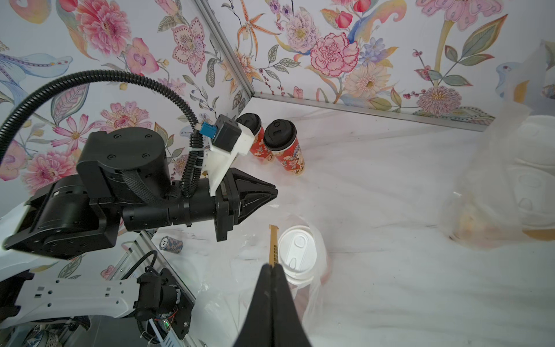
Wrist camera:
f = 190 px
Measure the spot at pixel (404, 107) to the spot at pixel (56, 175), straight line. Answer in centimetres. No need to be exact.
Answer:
103 centimetres
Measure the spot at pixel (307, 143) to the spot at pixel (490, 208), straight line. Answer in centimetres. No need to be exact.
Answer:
45 centimetres
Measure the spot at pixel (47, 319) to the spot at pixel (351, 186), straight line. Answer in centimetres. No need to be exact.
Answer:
68 centimetres
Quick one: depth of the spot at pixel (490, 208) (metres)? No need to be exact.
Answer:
0.27 metres
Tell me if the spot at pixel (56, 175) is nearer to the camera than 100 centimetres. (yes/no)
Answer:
yes
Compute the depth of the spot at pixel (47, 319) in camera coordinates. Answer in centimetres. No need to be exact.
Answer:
35 centimetres
